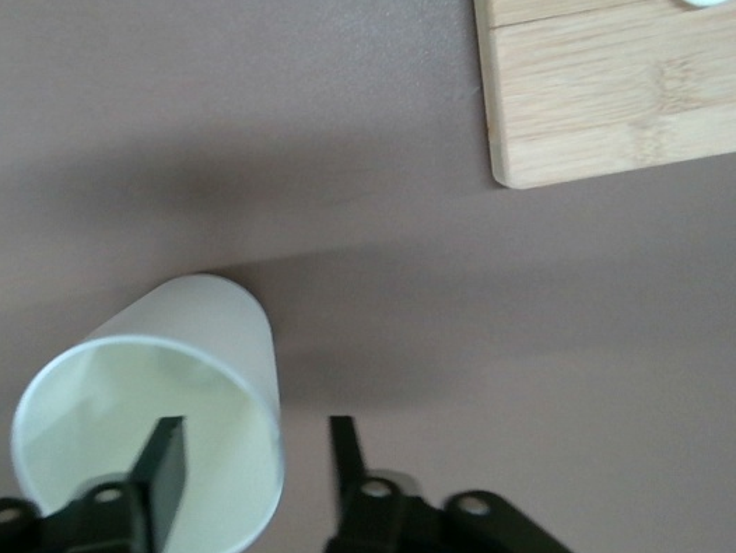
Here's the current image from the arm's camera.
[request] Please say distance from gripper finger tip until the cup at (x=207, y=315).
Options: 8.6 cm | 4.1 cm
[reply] 4.1 cm
